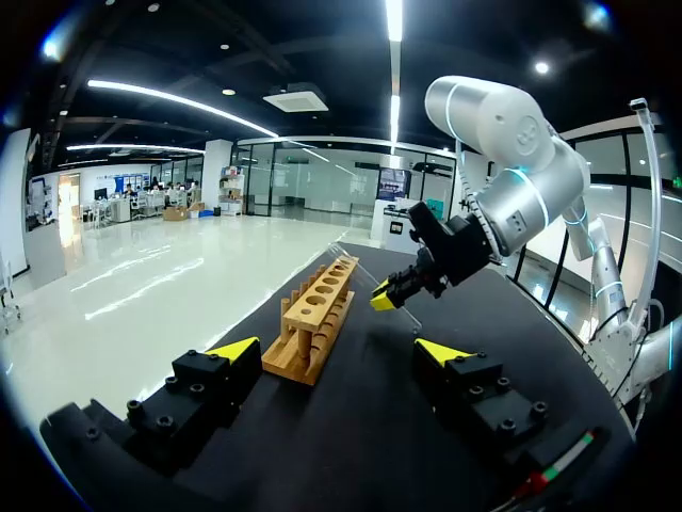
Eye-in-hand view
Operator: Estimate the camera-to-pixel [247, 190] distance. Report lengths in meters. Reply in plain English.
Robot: Relative to the camera, pixel [247, 190] sits at a depth of 5.99m.
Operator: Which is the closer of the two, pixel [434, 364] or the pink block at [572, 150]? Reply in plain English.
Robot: I can't answer that: there isn't a pink block in the photo.
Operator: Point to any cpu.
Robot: I can't find the cpu in this picture.
